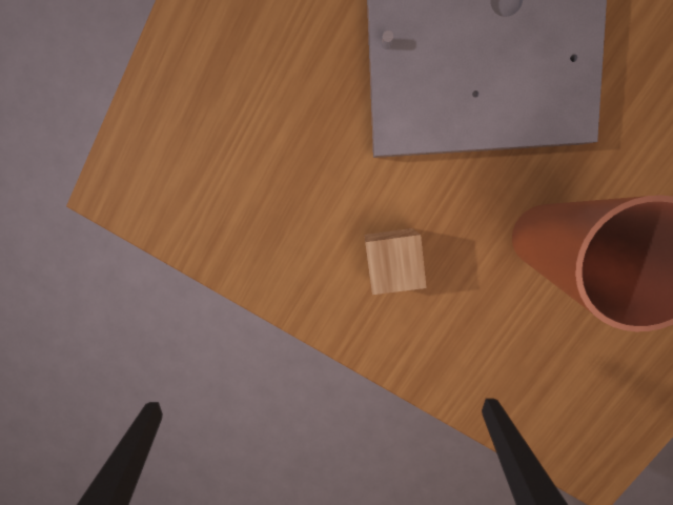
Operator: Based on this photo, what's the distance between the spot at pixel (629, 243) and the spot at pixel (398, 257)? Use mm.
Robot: About 145 millimetres.
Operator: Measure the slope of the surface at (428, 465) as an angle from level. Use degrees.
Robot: About 0 deg.
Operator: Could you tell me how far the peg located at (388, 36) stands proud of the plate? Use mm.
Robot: About 14 millimetres.
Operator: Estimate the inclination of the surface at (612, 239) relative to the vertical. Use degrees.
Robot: About 6 deg.
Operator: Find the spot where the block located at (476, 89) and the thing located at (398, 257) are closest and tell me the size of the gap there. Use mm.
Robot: About 56 millimetres.
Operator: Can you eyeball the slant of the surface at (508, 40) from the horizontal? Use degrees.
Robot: About 0 deg.
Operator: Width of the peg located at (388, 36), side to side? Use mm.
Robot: About 7 millimetres.
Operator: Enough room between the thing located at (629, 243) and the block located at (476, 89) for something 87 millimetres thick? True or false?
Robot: False.
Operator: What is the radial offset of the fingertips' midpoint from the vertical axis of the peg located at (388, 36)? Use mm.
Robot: About 170 millimetres.
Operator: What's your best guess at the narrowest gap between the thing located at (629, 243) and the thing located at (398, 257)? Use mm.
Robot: About 71 millimetres.
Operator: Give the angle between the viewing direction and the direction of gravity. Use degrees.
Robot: About 11 deg.
